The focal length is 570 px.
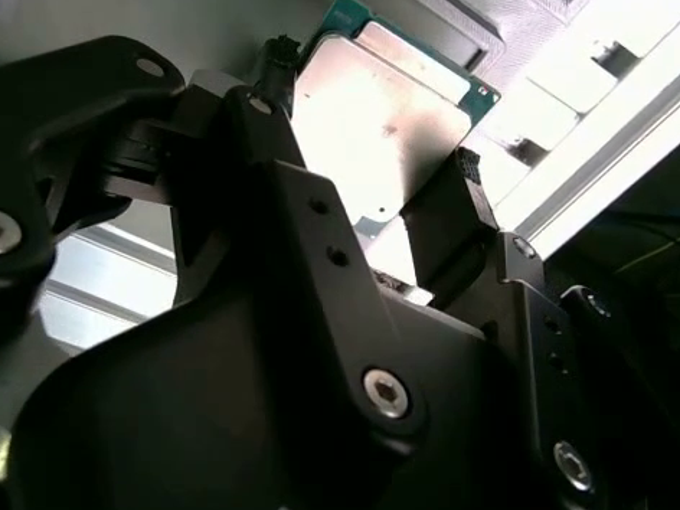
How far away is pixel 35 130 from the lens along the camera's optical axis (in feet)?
0.255

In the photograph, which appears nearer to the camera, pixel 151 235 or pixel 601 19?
pixel 601 19

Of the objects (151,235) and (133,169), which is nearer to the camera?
(133,169)

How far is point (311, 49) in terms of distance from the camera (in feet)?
0.456

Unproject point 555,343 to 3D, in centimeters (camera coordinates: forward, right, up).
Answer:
(9.8, 3.7, -1.5)

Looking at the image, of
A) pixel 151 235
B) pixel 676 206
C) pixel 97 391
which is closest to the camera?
pixel 97 391

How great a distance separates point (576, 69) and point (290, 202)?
141mm

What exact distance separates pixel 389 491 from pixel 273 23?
14.2cm

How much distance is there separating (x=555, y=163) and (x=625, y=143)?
0.025 m

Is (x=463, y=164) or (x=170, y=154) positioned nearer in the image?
(x=170, y=154)

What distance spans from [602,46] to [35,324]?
0.596ft

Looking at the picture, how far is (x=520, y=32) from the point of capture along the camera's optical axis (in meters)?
0.171

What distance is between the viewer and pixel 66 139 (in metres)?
0.085

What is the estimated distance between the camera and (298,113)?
14.5 centimetres

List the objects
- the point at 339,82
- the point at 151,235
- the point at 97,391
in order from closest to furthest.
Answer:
the point at 97,391
the point at 339,82
the point at 151,235

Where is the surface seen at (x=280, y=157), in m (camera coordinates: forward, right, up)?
(0.099, -0.010, 0.017)

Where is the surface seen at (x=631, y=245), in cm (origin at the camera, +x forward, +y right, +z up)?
(131.4, 66.2, 2.2)

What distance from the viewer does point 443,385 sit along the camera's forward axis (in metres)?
0.086

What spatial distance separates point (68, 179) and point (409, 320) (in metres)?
0.061

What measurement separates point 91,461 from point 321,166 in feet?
0.364

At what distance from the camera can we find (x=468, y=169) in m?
0.156

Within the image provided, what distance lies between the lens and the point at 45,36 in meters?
0.169

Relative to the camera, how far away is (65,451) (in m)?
0.055
